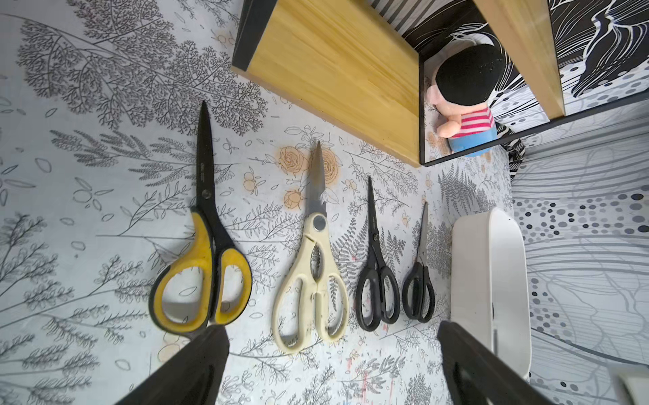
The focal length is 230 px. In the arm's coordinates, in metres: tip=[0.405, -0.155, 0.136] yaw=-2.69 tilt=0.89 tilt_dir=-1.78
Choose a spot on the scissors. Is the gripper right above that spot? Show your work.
Scissors: pixel (316, 228)
Spot straight below the gripper: (241, 293)
Gap right in the picture ≈ 0.069 m
Gap up in the picture ≈ 0.052 m
Picture right, in the arm's axes = (cos(yaw), sin(yaw)) = (cos(-2.69), sin(-2.69)) = (-0.900, -0.436)
Picture up, in the arm's axes = (-sin(yaw), cos(yaw)) = (0.436, -0.900)
Move = gap right × picture right + gap up × picture up = 0.069 × (-0.900, -0.436) + 0.052 × (0.436, -0.900) = (-0.039, -0.077) m
New position = tip + move = (0.405, -0.155) + (-0.039, -0.077) = (0.366, -0.232) m
Distance to move = √((-0.039)² + (-0.077)²) = 0.086 m
Lined up (within 0.02 m)? 0.086 ≥ 0.02, so no
